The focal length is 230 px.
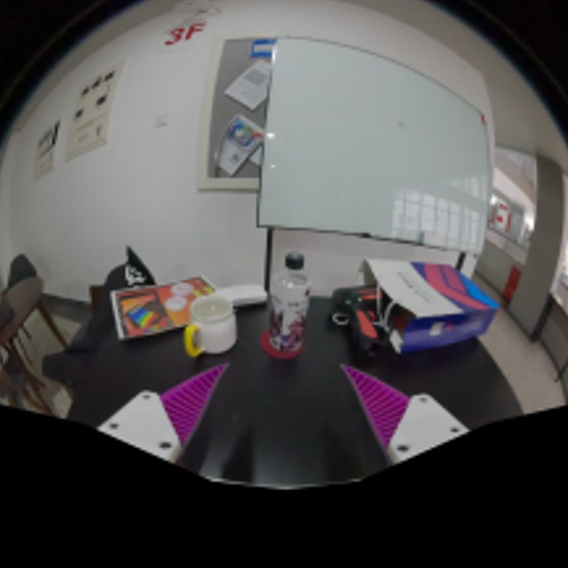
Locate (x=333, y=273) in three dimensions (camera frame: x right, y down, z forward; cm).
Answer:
(31.2, -6.6, 141.5)

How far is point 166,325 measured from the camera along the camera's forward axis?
18.13 inches

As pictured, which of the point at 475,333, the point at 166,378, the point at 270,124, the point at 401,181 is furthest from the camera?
the point at 401,181

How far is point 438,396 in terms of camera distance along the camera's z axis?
0.336 meters

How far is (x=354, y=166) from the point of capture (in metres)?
0.742

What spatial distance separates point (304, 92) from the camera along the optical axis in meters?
0.622

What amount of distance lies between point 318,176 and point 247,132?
55.7 cm

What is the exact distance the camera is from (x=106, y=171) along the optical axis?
98.1cm

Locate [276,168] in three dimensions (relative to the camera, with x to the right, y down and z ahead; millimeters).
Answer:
(-28, -407, 739)

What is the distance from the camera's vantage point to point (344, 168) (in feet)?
2.447

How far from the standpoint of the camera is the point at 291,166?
2.418 ft

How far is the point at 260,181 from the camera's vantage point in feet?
2.473

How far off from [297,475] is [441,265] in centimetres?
78.1

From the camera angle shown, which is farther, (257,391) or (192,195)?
(192,195)

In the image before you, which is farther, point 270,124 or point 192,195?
point 192,195

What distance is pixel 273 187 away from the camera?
0.763 metres

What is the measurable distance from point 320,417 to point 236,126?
4.110 ft

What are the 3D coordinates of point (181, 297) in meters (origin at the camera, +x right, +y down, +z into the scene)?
(-0.272, 0.035, 0.568)

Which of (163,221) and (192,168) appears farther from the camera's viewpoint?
(163,221)

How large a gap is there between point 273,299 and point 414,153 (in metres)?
0.860

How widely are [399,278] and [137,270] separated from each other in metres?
0.867

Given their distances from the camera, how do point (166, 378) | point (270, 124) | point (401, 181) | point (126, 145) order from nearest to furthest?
point (166, 378) → point (270, 124) → point (401, 181) → point (126, 145)

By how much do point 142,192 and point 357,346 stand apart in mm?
1374
